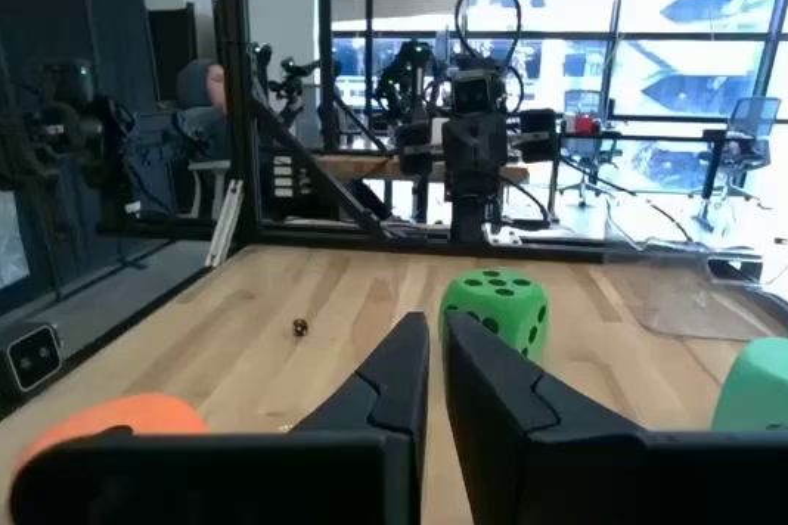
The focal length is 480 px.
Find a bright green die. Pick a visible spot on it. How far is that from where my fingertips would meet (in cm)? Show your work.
Where the fingertips would meet: at (443, 338), depth: about 10.9 cm
Bright green die: at (493, 294), depth: about 42.0 cm
Ahead = object depth - fingertip depth = 42.0 - 10.9 = 31.1 cm
Right of the fingertips: about 7.4 cm
Down from the fingertips: about 1.5 cm
Straight-line distance = sqrt(ahead^2 + right^2 + down^2) = sqrt(31.1^2 + 7.4^2 + 1.5^2) = 32.0 cm
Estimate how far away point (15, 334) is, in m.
0.386
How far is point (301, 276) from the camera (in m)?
0.672
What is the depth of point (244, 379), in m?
0.426
